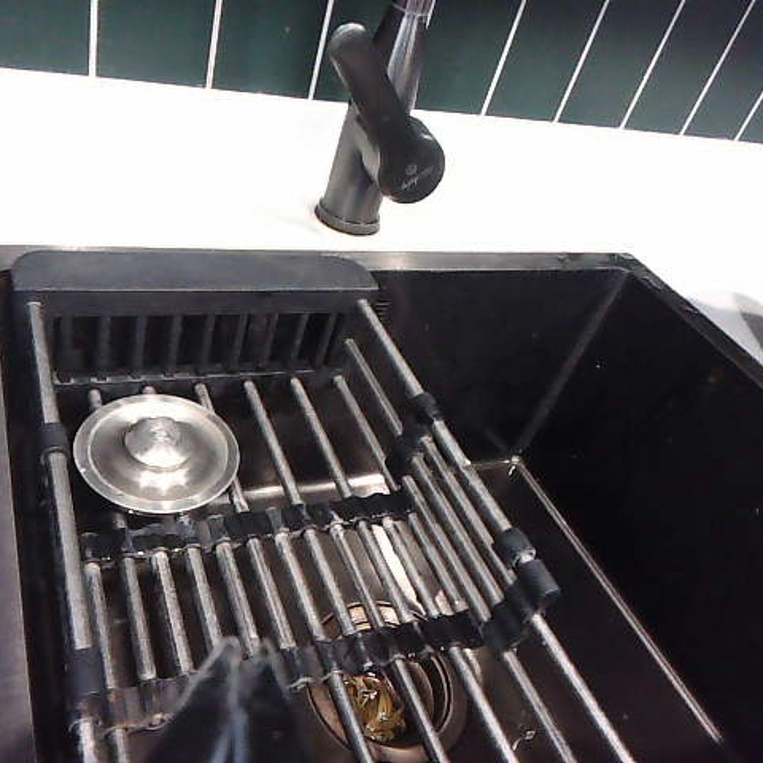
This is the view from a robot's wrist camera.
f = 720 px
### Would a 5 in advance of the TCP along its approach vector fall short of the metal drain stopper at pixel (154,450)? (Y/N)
Y

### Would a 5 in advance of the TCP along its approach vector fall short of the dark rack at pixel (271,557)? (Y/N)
Y

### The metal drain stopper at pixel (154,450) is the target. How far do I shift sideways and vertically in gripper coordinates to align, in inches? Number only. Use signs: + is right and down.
[-3.1, 5.3]

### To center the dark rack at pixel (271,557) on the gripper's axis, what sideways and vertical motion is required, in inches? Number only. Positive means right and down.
[-0.7, 7.1]

